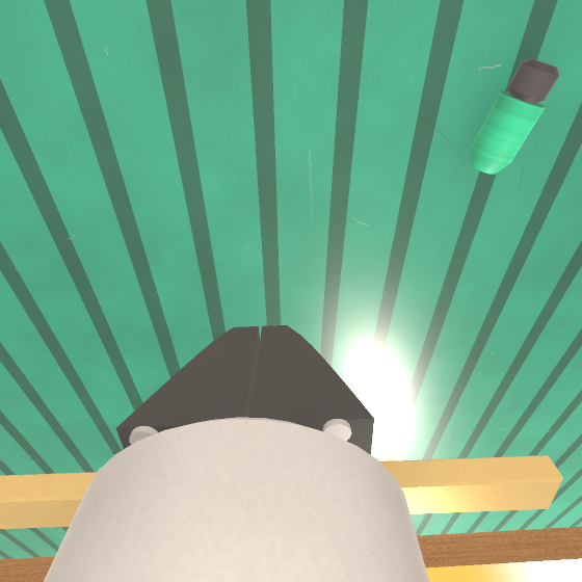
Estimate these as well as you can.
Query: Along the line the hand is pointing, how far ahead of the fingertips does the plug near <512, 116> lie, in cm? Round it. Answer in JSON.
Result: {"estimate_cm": 8}
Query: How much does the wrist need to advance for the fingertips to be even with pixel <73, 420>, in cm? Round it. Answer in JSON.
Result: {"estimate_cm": 13}
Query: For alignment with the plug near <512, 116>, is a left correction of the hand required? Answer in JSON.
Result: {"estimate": false}
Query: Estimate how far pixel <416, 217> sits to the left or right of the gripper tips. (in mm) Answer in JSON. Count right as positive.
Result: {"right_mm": 79}
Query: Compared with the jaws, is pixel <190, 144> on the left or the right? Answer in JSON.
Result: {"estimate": "left"}
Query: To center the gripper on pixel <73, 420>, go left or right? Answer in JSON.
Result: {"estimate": "left"}
